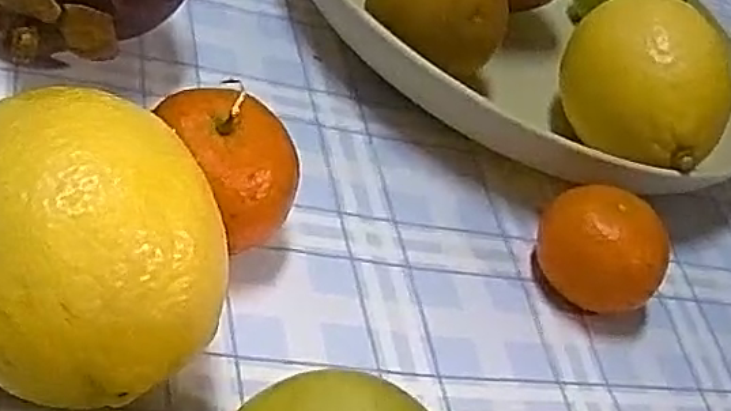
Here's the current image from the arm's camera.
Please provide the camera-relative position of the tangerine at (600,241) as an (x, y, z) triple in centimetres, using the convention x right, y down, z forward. (7.2, 0.1, 25.9)
